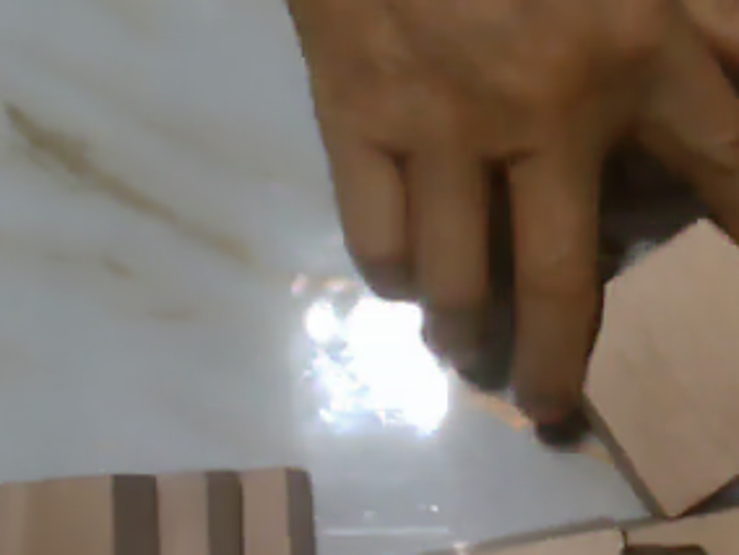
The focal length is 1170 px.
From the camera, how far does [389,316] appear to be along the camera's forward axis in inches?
14.69

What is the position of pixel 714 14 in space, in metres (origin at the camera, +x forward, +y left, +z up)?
(0.287, -0.085, 0.065)

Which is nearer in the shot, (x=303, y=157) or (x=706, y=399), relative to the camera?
(x=706, y=399)

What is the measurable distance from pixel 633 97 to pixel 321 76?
76mm

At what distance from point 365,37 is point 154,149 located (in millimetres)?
137

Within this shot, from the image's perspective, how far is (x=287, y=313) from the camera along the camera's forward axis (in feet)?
1.238

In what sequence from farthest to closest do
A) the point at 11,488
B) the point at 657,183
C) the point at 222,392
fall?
the point at 222,392, the point at 657,183, the point at 11,488

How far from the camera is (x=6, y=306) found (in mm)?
390

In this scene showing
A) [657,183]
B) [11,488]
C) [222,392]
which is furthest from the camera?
[222,392]

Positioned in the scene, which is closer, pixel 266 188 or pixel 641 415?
pixel 641 415

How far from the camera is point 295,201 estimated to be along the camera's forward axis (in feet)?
1.259

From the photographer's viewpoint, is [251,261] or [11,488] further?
[251,261]

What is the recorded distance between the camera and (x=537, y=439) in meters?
0.360

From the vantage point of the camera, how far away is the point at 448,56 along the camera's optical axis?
0.869 feet

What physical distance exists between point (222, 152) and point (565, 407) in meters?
0.148

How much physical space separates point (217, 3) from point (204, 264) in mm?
88

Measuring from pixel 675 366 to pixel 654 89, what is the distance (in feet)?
0.245

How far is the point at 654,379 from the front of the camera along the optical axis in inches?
11.91

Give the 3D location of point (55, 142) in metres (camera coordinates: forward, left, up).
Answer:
(0.397, 0.102, 0.044)

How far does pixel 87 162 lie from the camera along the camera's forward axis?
1.294ft

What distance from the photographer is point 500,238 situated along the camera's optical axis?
0.350m

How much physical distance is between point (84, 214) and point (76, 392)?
57 mm

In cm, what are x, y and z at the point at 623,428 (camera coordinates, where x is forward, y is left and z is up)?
(30.2, -6.6, -3.9)
